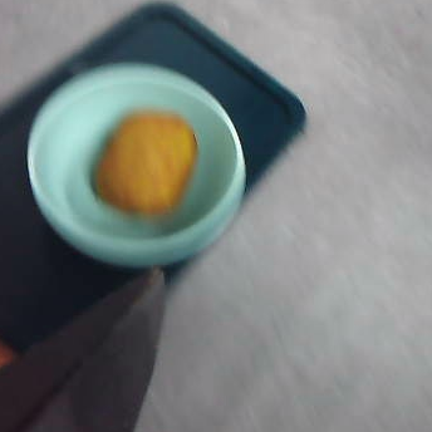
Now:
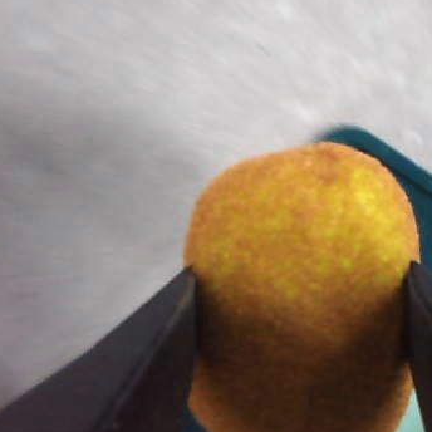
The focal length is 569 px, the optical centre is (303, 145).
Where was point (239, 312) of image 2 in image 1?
moved
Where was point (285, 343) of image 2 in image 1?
moved
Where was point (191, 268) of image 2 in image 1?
on the gripper
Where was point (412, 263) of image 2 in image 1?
on the gripper
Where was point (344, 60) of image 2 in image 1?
out of view
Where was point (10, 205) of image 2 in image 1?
out of view
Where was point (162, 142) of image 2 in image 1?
out of view
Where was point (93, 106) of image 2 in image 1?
out of view
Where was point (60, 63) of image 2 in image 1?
out of view
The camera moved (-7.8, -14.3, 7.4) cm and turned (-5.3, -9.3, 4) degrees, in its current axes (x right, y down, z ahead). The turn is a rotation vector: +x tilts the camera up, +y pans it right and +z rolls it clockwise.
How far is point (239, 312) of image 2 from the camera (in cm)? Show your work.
Same point in image 1: it moved, so can't triangulate
Depth ≈ 10.4 cm
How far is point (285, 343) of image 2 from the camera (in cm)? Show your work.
Same point in image 1: it moved, so can't triangulate
Depth ≈ 10.2 cm
